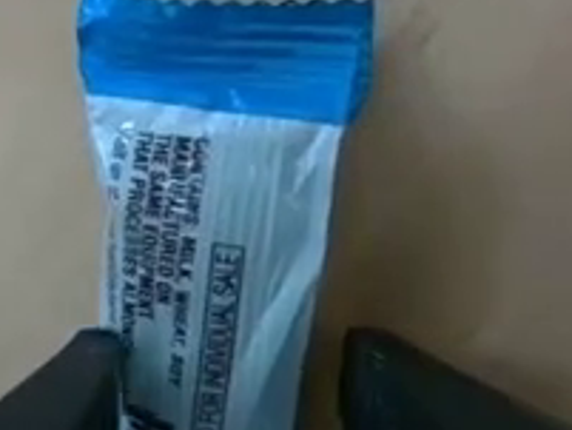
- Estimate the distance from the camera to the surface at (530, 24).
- 9.7 cm.
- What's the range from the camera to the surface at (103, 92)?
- 9.6 cm.
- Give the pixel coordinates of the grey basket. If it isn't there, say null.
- null
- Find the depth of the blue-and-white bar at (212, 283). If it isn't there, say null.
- 9.6 cm.
